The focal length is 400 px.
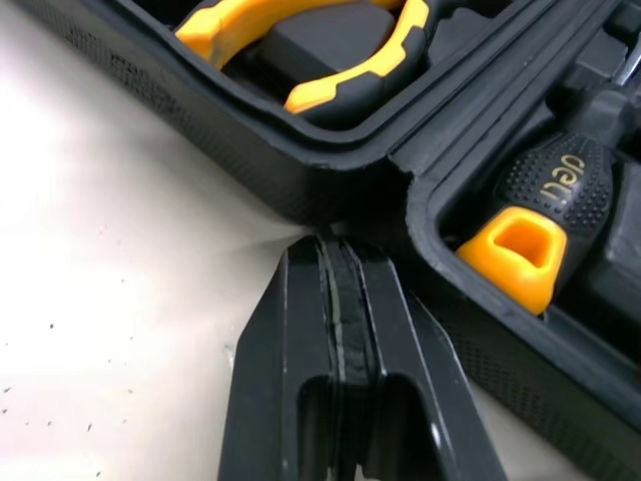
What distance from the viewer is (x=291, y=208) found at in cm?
9.5

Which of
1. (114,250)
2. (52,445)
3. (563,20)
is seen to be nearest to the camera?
(52,445)

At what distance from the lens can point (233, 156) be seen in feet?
0.314

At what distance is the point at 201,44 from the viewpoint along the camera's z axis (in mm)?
95

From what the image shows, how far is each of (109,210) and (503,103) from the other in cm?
10.0

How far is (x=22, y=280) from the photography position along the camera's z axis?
0.286ft

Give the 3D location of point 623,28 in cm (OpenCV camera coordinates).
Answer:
(10.6, -7.3, 13.6)

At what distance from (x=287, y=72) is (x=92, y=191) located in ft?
0.197

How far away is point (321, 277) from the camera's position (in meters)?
0.068

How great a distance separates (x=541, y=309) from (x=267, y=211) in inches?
2.58

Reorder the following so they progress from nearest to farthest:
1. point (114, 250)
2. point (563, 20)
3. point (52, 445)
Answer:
point (52, 445) < point (114, 250) < point (563, 20)

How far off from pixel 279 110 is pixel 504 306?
54 mm

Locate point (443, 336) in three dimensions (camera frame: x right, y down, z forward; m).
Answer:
(0.020, 0.015, 0.062)

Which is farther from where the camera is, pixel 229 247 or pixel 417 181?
pixel 229 247

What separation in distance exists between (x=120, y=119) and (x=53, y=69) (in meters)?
0.029

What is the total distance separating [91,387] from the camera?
0.079 metres

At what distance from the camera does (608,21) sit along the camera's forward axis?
13.8 centimetres

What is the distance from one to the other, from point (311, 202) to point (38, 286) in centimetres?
6.3

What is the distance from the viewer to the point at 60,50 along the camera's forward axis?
0.121 m

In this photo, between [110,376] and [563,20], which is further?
[563,20]

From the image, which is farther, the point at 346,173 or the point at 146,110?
the point at 146,110

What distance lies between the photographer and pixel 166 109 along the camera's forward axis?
0.345 ft

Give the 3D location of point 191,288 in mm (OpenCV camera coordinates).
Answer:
(-30, 11, 92)
